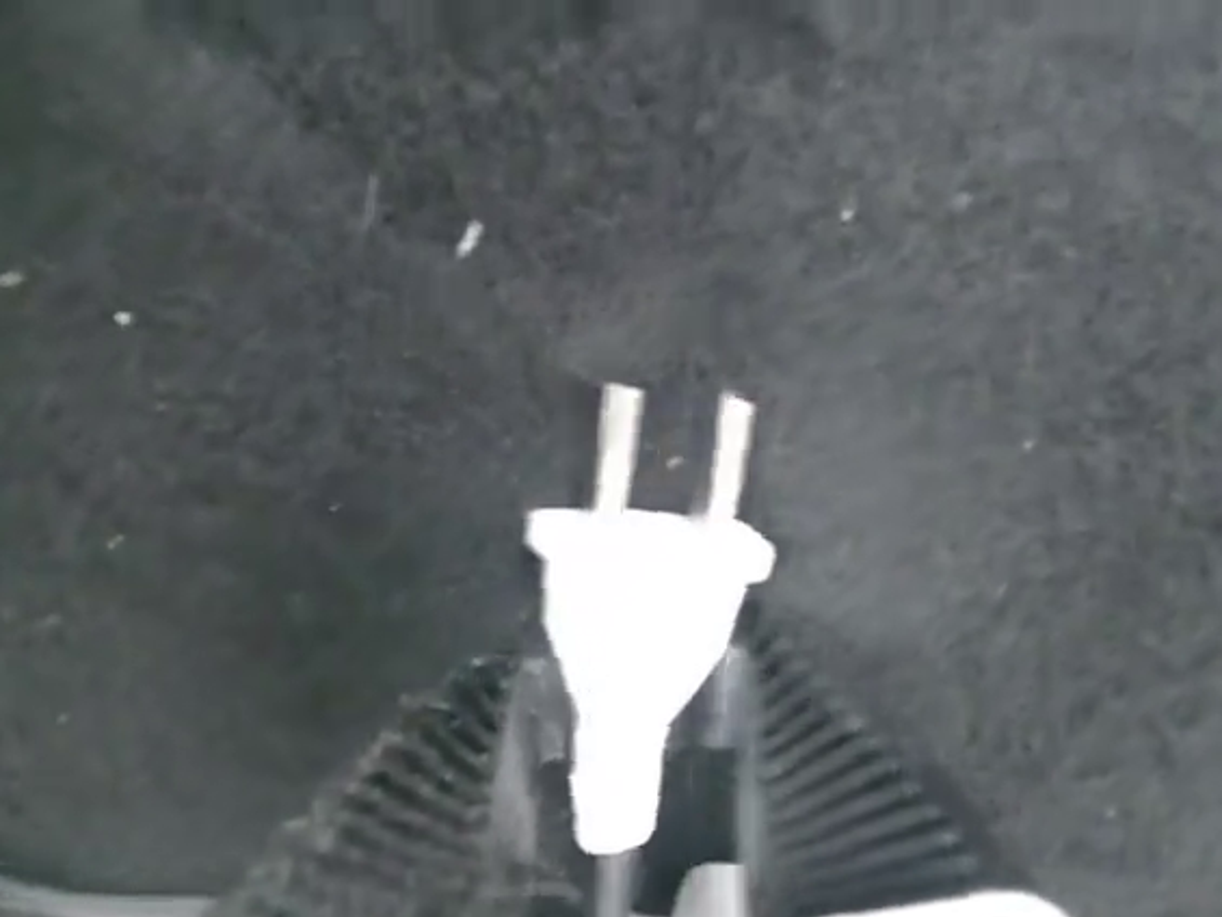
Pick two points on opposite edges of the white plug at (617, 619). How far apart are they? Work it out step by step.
True size ~ 2.2 cm
Opposite edges: (549, 630), (743, 600)
Size in pixels = sqrt((743 - 549)**2 + (630 - 600)**2) = 196 px
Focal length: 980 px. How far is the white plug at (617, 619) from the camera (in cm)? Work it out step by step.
Distance from the camera = focal length * true size / size in pixels = 980 * 2.2 / 196 = 11.0 cm
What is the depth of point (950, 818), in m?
0.090
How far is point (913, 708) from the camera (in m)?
0.122
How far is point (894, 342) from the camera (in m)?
0.102
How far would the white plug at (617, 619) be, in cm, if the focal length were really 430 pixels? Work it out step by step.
Distance from the camera = focal length * true size / size in pixels = 430 * 2.2 / 196 = 4.8 cm
